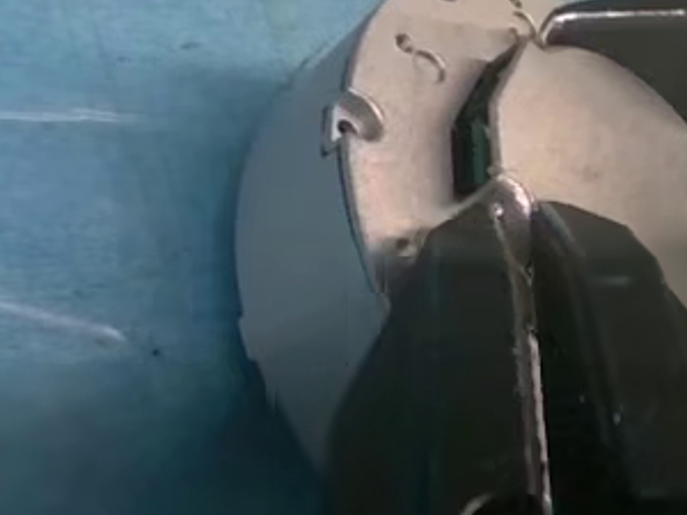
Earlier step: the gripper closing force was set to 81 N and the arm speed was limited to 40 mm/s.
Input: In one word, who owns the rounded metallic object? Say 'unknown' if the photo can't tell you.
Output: Unknown
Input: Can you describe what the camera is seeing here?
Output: A rounded, pale grey metallic object with small holes and cut-outs on its face rests on a scuffed blue surface. Dark gripper parts with shiny edges reach in from the right and bottom, covering some of the object. The image is somewhat blurry.
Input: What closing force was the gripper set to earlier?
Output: The gripper closing force was set to 81 N.
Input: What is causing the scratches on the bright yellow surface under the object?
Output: The surface is blue, not yellow, and the photo doesn't show what caused the marks.
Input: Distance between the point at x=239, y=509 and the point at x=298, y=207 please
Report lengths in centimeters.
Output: 3.9cm
